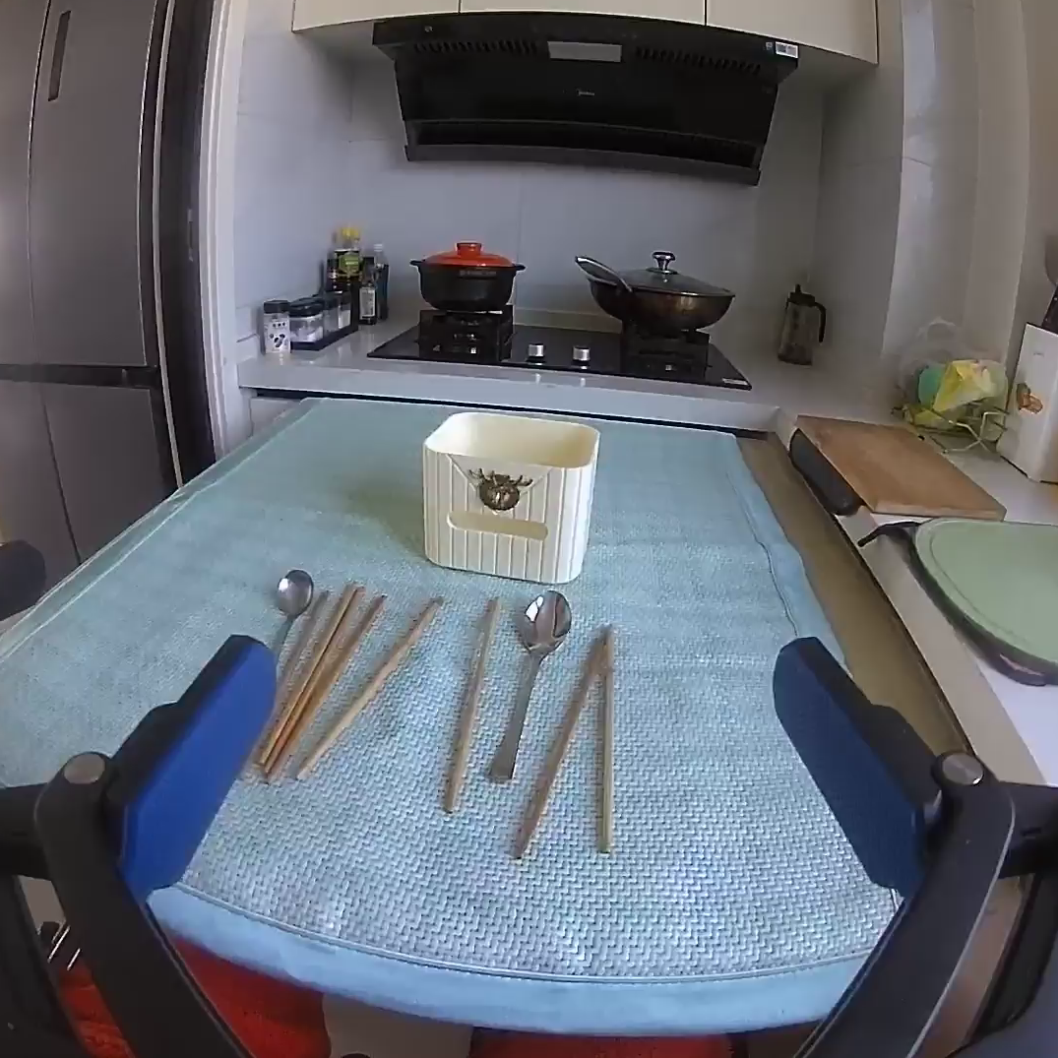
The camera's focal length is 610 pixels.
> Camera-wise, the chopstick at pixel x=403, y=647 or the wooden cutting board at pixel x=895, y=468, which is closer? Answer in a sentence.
The chopstick is closer.
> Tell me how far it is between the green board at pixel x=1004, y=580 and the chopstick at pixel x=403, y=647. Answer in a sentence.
They're about 57.0 centimetres apart.
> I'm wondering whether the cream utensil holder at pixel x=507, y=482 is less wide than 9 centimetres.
no
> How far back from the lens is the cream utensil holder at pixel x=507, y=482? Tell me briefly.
Close to 54.8 centimetres.
